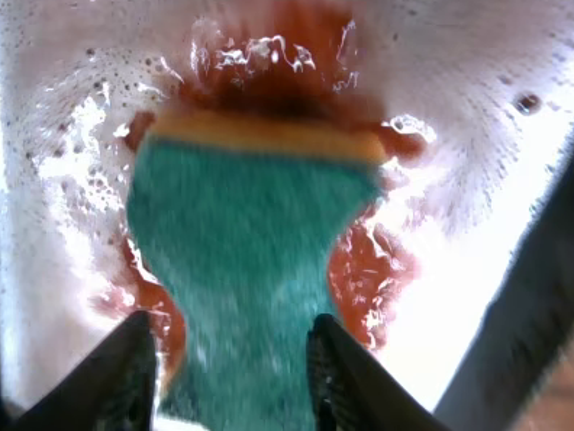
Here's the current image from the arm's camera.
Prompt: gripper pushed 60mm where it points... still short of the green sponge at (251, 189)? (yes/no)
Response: no

